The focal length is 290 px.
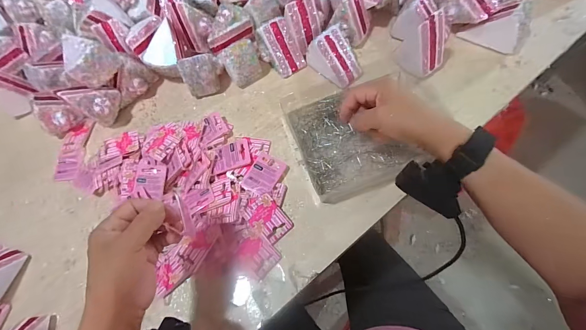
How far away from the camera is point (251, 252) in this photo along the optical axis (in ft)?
1.274

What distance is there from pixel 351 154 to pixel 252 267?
0.214 metres

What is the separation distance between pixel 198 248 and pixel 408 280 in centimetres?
42.6

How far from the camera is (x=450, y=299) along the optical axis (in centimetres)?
102.0

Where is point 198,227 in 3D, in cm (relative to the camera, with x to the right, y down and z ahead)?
(-13.3, 8.7, 40.1)

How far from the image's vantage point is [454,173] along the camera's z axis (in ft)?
1.000

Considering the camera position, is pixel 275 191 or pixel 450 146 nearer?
pixel 450 146

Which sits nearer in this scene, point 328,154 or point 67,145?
point 328,154

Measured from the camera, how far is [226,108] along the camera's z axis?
49.6 centimetres

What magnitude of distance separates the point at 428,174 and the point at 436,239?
3.160 ft

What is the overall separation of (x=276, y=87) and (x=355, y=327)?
1.654 ft

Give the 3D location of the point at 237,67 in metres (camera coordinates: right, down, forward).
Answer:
(-0.093, -0.164, 0.482)

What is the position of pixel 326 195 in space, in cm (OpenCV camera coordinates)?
(4.8, 4.4, 41.2)

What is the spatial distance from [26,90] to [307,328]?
2.383 feet

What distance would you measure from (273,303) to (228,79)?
383 mm

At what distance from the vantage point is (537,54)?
470 millimetres

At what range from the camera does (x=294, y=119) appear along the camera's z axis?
46.0 centimetres

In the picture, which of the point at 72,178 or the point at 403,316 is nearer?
the point at 72,178

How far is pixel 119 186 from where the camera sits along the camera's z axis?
1.464 feet

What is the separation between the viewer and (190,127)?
475 millimetres

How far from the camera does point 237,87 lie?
515 mm

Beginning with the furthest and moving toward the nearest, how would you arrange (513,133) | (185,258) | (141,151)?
(513,133) → (141,151) → (185,258)

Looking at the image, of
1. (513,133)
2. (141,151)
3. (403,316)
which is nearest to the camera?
(141,151)
